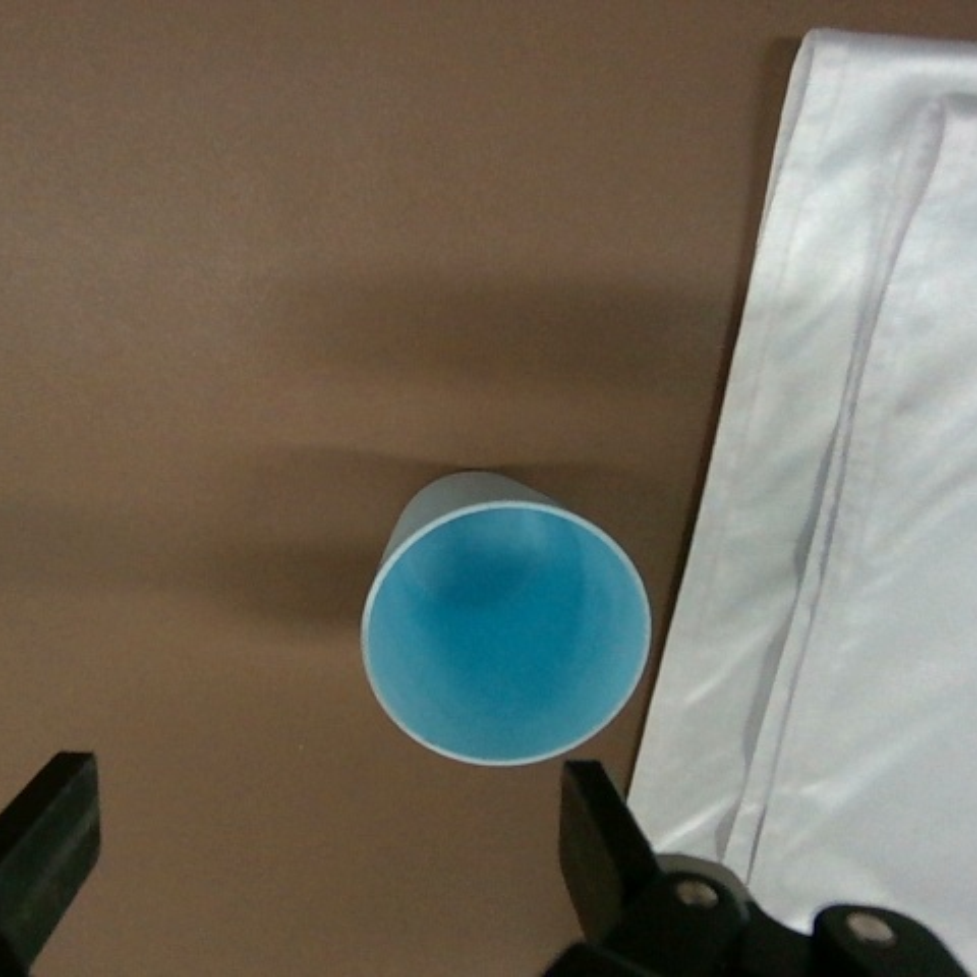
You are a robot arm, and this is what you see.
the cup offset from the fingertips along pointing direction ... 4.4 inches
end effector centering move for the cup ... right 2.1 inches, then up 0.1 inches
